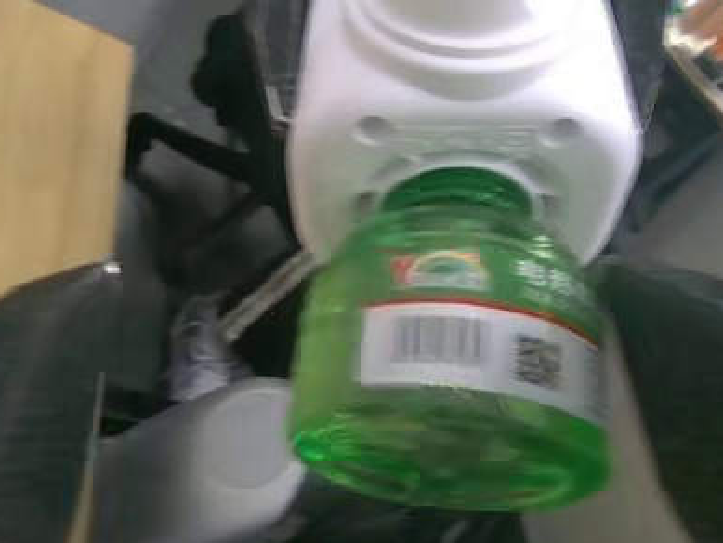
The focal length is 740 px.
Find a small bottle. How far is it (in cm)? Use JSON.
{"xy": [446, 370], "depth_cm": 8.2}
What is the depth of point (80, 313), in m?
0.085
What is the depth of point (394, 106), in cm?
9.8
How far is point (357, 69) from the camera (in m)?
0.101
